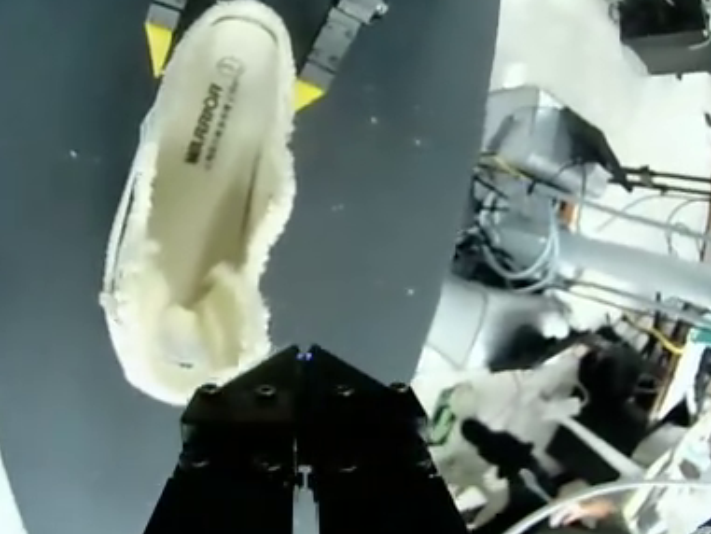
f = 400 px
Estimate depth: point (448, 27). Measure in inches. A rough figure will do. 12in
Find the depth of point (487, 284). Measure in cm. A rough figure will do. 112cm
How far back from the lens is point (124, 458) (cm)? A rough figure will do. 28cm
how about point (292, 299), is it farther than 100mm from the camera yes
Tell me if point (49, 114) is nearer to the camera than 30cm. yes
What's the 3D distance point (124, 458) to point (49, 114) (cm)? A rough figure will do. 29cm
